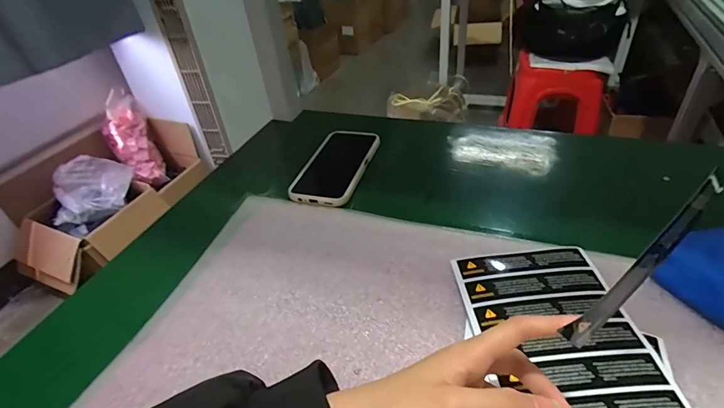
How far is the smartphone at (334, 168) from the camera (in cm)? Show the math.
Opposite edges: (289, 197), (378, 136)
Physical span parallel to the image plane ~ 15.5 cm
Span in pixels = sqrt((378 - 289)**2 + (197 - 136)**2) = 108 px
Focal length ~ 400 px
Depth = focal length * physical span / span in pixels = 400 * 15.5 / 108 = 57.4 cm
